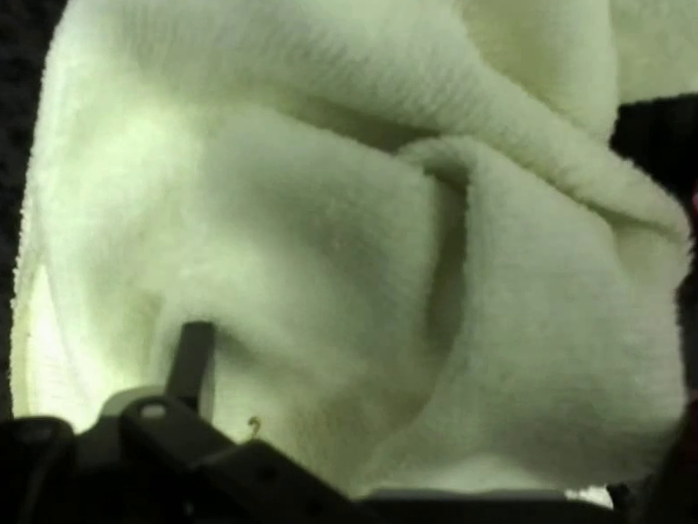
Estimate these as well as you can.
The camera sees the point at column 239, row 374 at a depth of 14.4 cm.
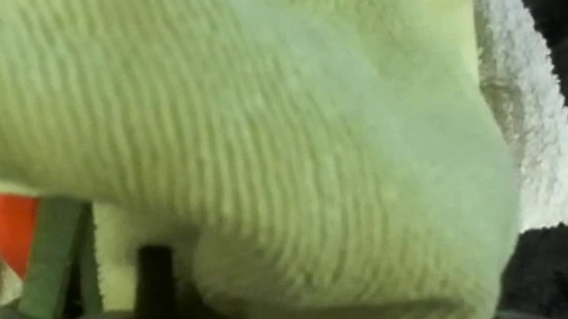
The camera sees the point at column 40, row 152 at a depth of 11.3 cm.
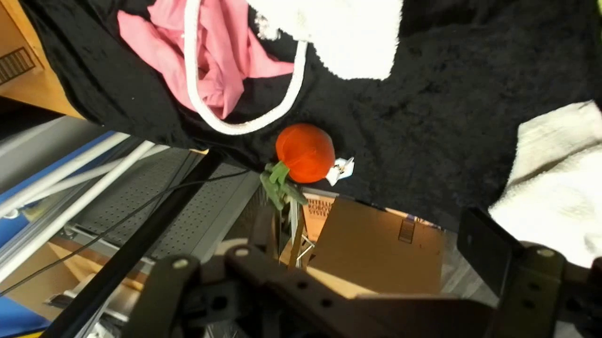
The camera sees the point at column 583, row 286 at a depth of 10.9 cm.
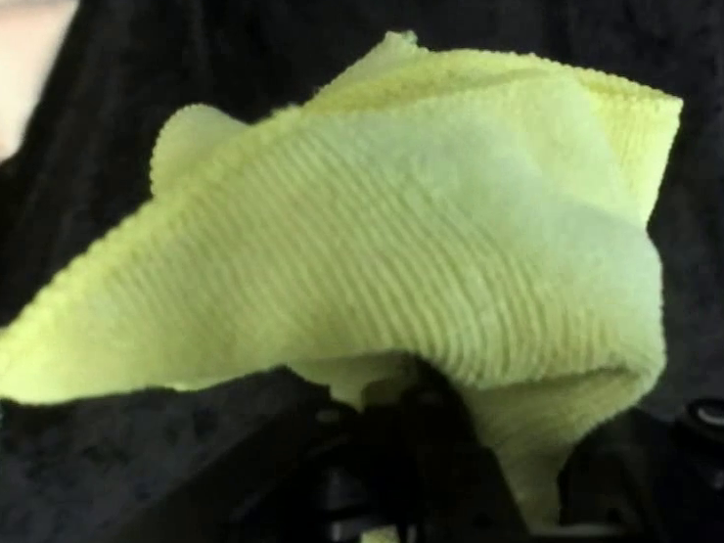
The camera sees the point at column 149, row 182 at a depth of 22.5 cm.
